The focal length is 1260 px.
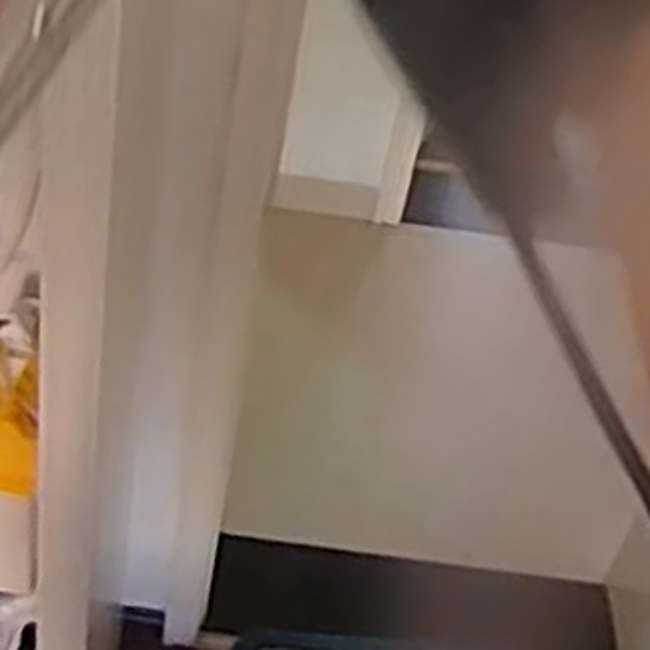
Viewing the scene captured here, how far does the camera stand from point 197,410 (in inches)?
80.14

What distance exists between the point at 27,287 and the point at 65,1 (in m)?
0.863

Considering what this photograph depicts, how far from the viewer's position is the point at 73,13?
317 millimetres

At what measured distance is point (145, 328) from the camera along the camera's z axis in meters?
1.913

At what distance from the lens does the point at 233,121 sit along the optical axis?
167.6cm

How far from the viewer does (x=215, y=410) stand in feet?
6.700

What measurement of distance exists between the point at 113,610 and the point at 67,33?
7.070ft

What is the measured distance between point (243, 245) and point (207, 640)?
95.2 cm

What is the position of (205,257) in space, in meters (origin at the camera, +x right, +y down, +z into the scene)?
(-0.173, -0.097, 1.817)

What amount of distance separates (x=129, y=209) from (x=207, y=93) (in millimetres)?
215

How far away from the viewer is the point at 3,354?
1155 mm

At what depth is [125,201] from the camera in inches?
68.39

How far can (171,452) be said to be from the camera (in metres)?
2.083

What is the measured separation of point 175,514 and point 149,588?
0.251 meters

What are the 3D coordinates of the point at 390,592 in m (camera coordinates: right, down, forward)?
(0.137, 0.579, 2.781)

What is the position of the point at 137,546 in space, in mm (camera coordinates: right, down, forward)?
(-341, 402, 2282)

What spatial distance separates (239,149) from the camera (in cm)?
170.0
